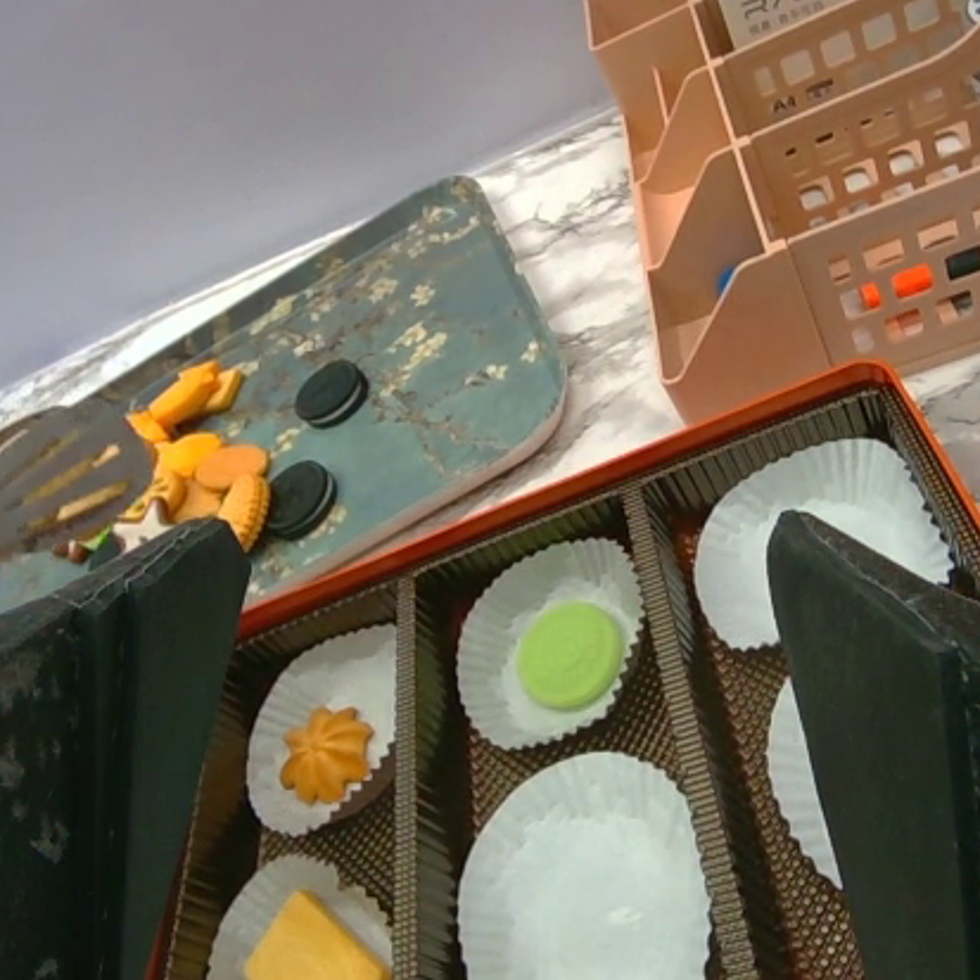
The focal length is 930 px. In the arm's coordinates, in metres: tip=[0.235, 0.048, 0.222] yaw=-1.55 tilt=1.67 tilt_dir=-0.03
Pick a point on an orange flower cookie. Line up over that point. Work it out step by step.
Orange flower cookie: pixel (326, 765)
Spot straight below the gripper: (827, 927)
Error right in the picture ~ -0.187 m
Error up in the picture ~ 0.087 m
Picture right, in the arm's axes = (cos(yaw), sin(yaw)) = (cos(-1.55), sin(-1.55)) = (0.021, -1.000)
Picture up, in the arm's axes = (-sin(yaw), cos(yaw)) = (1.000, 0.021)
Move = error right * picture right + error up * picture up = -0.187 * (0.021, -1.000) + 0.087 * (1.000, 0.021) = (0.083, 0.189) m
Target = tip + move = (0.235, 0.048) + (0.083, 0.189) = (0.318, 0.237) m
Distance to move = sqrt(0.083**2 + 0.189**2) = 0.206 m
Lined up before moving (within 0.02 m)? 0.206 >= 0.02, so no
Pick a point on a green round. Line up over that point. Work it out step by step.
Green round: pixel (575, 641)
Spot straight below the gripper: (827, 927)
Error right in the picture ~ -0.074 m
Error up in the picture ~ 0.115 m
Picture right, in the arm's axes = (cos(yaw), sin(yaw)) = (cos(-1.55), sin(-1.55)) = (0.021, -1.000)
Picture up, in the arm's axes = (-sin(yaw), cos(yaw)) = (1.000, 0.021)
Move = error right * picture right + error up * picture up = -0.074 * (0.021, -1.000) + 0.115 * (1.000, 0.021) = (0.113, 0.076) m
Target = tip + move = (0.235, 0.048) + (0.113, 0.076) = (0.348, 0.124) m
Distance to move = sqrt(0.113**2 + 0.076**2) = 0.136 m
Lined up before moving (within 0.02 m)? 0.136 >= 0.02, so no
